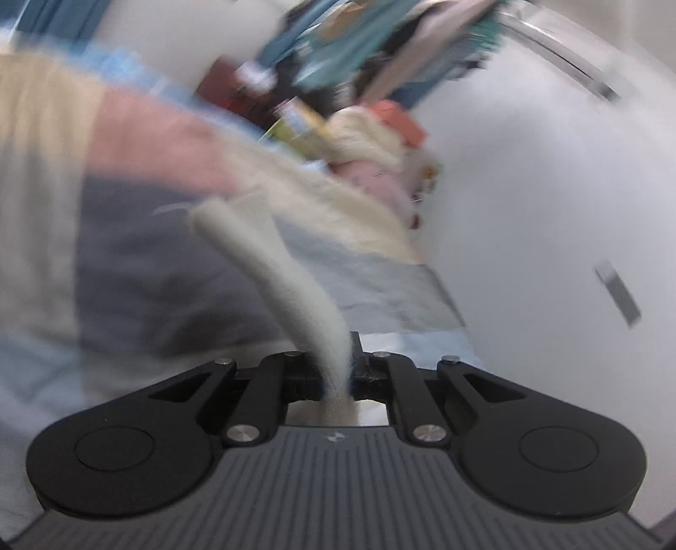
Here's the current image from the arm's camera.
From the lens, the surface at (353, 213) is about 65 cm away.
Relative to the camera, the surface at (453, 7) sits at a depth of 86 cm.
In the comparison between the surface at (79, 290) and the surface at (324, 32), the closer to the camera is the surface at (79, 290).
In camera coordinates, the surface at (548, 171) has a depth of 124 cm.
